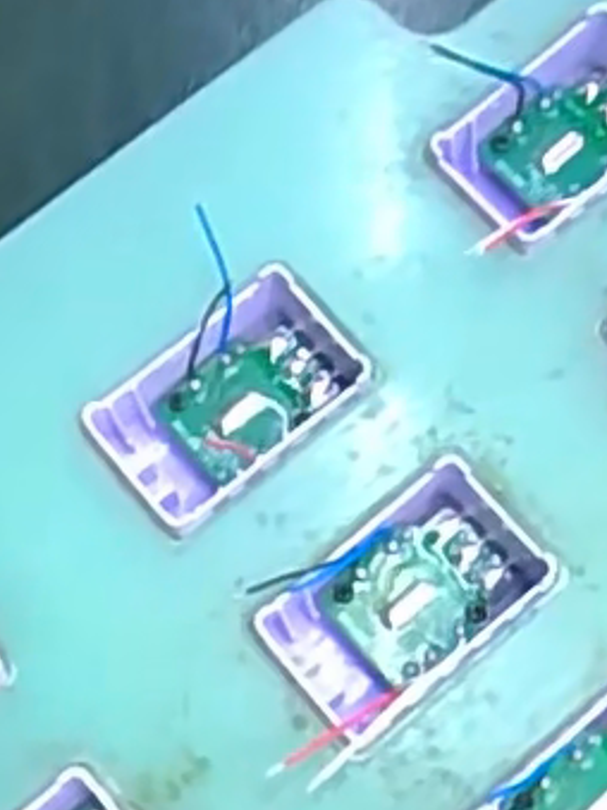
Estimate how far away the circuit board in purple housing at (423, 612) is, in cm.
15.8
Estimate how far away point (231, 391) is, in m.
0.160
